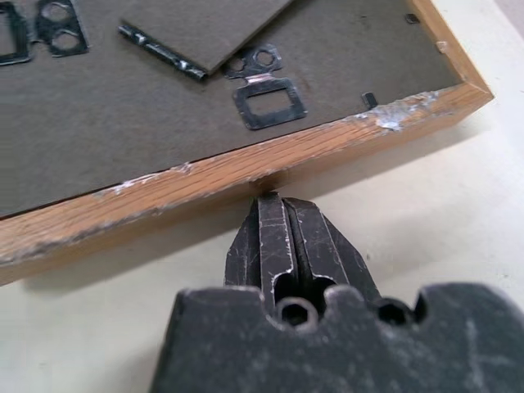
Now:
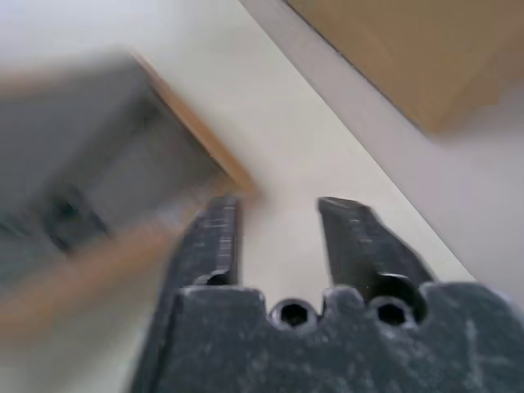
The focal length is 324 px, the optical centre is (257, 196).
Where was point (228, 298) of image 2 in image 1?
on the gripper
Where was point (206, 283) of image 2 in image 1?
on the gripper
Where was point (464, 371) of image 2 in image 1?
on the gripper
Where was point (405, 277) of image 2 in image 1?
on the gripper
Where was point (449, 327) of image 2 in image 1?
on the gripper
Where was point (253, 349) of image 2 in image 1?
on the gripper
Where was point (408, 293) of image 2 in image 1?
on the gripper
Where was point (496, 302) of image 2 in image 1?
on the gripper
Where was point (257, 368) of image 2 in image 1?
on the gripper
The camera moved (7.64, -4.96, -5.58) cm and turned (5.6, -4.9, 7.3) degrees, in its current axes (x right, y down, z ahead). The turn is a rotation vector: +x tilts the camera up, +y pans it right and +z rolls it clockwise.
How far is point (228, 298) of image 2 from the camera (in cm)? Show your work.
In image 1: it moves with the camera, so can't triangulate
Depth by eye ≈ 5.5 cm
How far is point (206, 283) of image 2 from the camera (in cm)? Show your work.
In image 1: it moves with the camera, so can't triangulate
Depth by eye ≈ 6.1 cm
